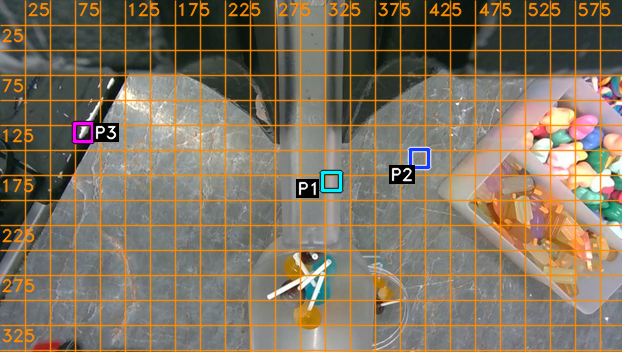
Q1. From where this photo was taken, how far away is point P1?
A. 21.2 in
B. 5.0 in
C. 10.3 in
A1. B.

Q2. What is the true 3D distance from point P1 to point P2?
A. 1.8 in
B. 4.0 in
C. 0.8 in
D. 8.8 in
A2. D.

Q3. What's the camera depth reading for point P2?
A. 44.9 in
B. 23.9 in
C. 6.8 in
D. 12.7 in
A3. D.

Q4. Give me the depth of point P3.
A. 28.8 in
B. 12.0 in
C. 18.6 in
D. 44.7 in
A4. B.

